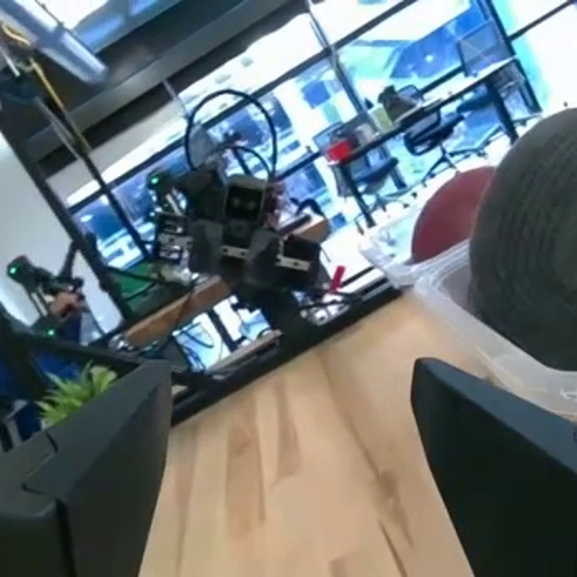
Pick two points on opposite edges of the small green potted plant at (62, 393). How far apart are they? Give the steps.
Real size ≈ 8.2 cm
Edge pixels: (41, 408), (102, 368)
Apparent size = √((102 − 41)² + (408 − 368)²) = 73 px
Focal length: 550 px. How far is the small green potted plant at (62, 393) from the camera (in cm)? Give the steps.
Distance from the camera = focal length × real size / apparent size = 550 × 8.2 / 73 = 61.8 cm
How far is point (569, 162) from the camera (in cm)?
25.4
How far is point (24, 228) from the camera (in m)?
3.55
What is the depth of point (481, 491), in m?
0.08
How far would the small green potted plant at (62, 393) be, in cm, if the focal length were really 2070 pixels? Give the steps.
Distance from the camera = focal length × real size / apparent size = 2070 × 8.2 / 73 = 232.5 cm
